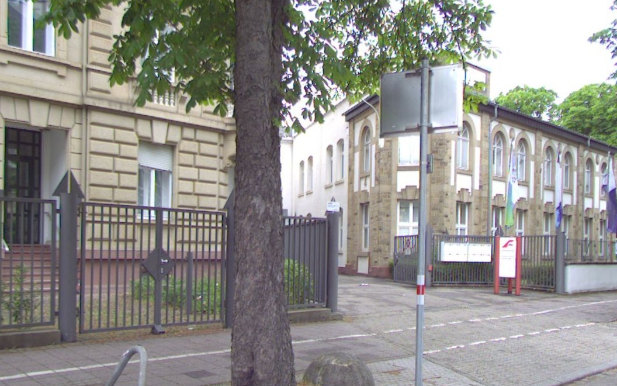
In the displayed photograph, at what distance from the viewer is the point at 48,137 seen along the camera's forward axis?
1537cm

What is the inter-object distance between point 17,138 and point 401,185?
15343 mm

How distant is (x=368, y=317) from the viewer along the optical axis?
39.2ft

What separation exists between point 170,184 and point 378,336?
8494 millimetres

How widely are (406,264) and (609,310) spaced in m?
8.43

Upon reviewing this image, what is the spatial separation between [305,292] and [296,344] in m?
2.76

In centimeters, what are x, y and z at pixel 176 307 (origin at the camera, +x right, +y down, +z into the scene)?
(-276, 230, 1182)

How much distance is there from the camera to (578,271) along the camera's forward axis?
64.4 feet

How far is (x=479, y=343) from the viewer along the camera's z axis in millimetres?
9526

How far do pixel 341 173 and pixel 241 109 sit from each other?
27.3 m

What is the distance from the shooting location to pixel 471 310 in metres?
13.9

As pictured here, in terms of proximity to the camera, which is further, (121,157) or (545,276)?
(545,276)

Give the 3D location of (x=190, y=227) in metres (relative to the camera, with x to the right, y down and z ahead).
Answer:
(-1.95, 0.55, 9.52)

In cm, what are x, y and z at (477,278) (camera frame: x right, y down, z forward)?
(622, 305, 2163)

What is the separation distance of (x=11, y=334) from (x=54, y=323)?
651mm

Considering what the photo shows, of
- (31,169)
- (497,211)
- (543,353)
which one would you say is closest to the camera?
(543,353)

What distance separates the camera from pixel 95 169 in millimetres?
14283

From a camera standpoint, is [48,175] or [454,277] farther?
[454,277]

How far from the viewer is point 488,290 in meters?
18.9

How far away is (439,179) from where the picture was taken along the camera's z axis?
25.2 m

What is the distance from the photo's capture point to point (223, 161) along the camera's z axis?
17.1 meters

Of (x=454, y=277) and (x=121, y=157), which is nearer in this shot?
(x=121, y=157)

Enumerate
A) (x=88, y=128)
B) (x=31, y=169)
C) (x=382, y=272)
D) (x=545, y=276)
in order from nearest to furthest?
1. (x=88, y=128)
2. (x=31, y=169)
3. (x=545, y=276)
4. (x=382, y=272)
